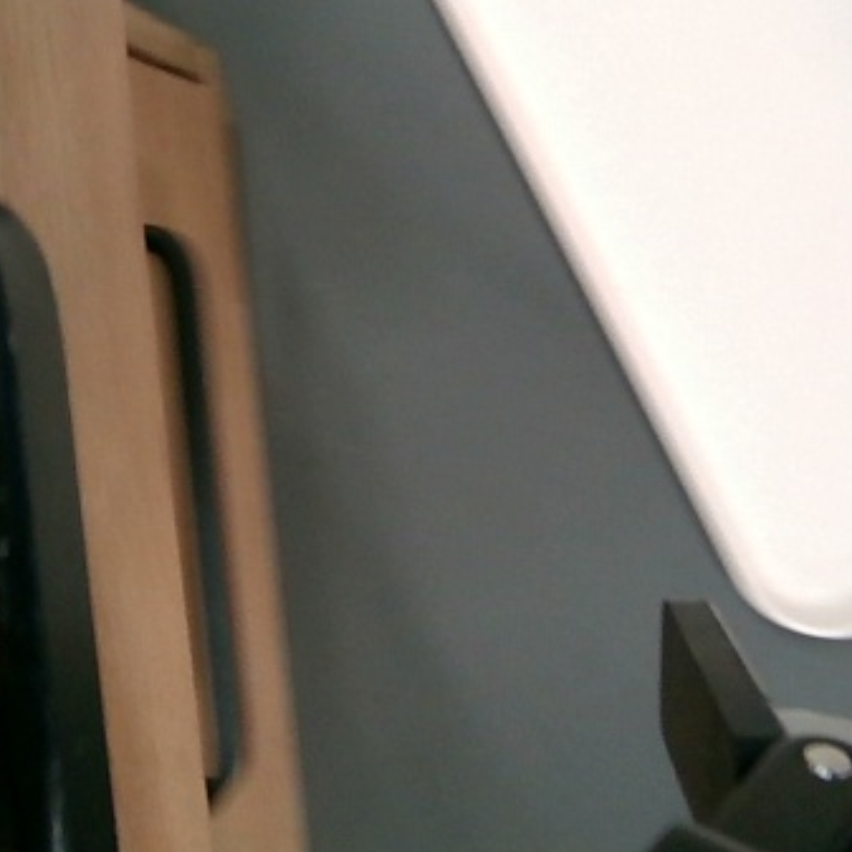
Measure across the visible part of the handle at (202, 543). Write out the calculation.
True size ~ 15.5 cm
Edge pixels: (167, 231), (229, 776)
Apparent size = sqrt((229 - 167)**2 + (776 - 231)**2) = 549 px
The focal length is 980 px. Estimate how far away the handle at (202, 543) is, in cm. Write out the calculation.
Distance = focal length * true size / apparent size = 980 * 15.5 / 549 = 27.7 cm
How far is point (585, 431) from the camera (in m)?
0.372
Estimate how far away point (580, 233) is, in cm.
37.0
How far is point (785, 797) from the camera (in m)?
0.090
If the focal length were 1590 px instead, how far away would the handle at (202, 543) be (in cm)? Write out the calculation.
Distance = focal length * true size / apparent size = 1590 * 15.5 / 549 = 44.9 cm
